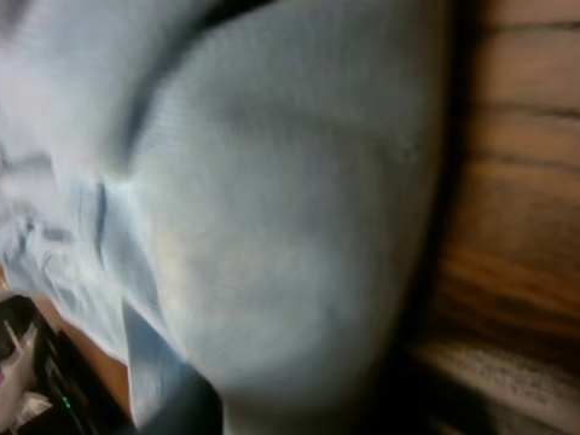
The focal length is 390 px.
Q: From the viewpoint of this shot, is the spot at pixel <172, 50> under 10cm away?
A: yes
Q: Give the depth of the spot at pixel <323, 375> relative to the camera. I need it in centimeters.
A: about 8.4cm
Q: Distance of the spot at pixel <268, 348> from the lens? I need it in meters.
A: about 0.086m
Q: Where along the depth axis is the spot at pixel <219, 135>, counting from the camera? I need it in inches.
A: about 3.0in
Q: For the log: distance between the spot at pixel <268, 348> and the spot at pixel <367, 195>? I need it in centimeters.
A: about 4.2cm
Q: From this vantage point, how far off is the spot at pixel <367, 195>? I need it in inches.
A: about 2.7in
